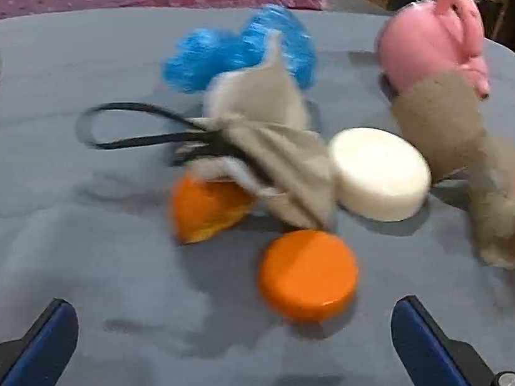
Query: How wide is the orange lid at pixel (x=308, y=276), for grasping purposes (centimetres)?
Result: About 4.2 cm, judging by the image.
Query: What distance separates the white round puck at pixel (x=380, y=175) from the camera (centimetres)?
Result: Estimated at 18.4 cm.
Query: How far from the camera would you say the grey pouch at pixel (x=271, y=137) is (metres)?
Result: I'd say 0.145 m.
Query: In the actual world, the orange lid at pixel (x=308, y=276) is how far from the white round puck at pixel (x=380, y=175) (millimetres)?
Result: It's about 70 mm.
